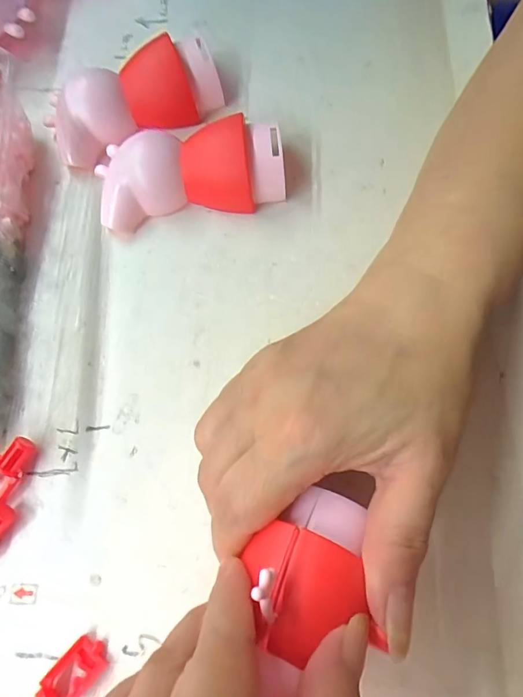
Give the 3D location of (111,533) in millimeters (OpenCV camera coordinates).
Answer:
(-68, 84, 204)

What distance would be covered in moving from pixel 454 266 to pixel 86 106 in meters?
0.219

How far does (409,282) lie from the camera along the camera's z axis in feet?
0.567

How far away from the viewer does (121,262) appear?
0.247 metres

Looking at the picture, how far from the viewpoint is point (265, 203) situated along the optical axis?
0.247 m

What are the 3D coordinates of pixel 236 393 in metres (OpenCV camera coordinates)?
(-0.010, 0.018, 0.179)

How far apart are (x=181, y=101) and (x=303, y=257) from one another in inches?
4.62

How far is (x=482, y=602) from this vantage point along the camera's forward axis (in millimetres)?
186

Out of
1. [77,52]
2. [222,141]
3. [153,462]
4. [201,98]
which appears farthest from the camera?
[77,52]

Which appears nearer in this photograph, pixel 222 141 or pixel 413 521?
pixel 413 521

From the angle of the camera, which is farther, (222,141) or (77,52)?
(77,52)

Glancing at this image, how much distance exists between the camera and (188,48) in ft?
0.829

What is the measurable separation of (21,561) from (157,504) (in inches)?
2.59

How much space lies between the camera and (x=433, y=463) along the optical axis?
0.478 feet

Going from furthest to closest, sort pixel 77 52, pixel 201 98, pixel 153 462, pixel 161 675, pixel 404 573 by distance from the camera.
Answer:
pixel 77 52
pixel 201 98
pixel 153 462
pixel 404 573
pixel 161 675

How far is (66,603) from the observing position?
0.196 m

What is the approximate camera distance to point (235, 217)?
0.248 m

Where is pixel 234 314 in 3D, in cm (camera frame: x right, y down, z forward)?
(-1.4, -1.8, 23.2)

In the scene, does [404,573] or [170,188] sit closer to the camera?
[404,573]

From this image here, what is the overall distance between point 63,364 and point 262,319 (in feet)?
0.343

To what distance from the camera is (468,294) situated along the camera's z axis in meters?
0.164

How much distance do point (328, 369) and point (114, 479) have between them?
12.0 cm

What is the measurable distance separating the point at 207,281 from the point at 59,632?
0.175 m
